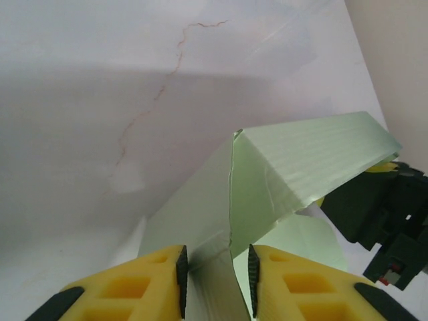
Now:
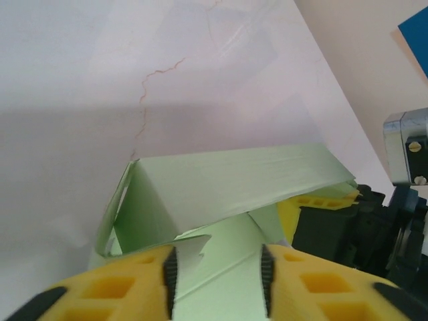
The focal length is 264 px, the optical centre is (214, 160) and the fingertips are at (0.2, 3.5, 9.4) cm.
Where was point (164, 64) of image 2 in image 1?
[206, 18]
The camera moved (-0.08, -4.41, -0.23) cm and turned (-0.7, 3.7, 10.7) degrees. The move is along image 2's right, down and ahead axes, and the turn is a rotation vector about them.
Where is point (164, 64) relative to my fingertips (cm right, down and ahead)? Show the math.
In image 1: (206, 18)
Lens distortion: small
Without the rotation = (206, 18) rotated by (0.7, -3.7, -10.7) degrees = (162, 18)
Disparity in y = 18 - 64 = -46 px
Pixels from centre = 18 - 160 = -142 px
Depth = (focal length * move down - pixels from centre * move ahead) / disparity = (264 * (-4.41) - (-142) * (-0.23)) / (-46) = (-1164.24 - 32.66) / (-46) = -1196.9 / (-46) = 26.0 cm
Right of the camera = (x - centre x) * depth / focal length = (164 - 214) * 26.0 / 264 = -4.9 cm
Down from the camera = (y - centre y) * depth / focal length = (64 - 160) * 26.0 / 264 = -9.5 cm
From the fingertips = (right, down, depth) - fingertips = (-4.9, -9.5, 26.0) - (0.2, 3.5, 9.4) = (-5.1, -13.0, 16.6) cm
If I closed now, would that point be between the fingertips? no
